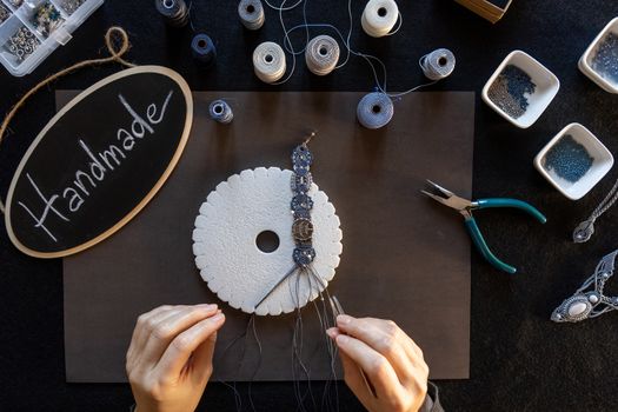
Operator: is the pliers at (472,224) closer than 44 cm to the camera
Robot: no
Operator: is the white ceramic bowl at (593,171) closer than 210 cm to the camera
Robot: yes
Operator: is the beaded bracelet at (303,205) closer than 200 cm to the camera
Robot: yes
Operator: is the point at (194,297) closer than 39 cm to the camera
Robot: no
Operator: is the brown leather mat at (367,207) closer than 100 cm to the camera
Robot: yes
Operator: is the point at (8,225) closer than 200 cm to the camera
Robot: yes
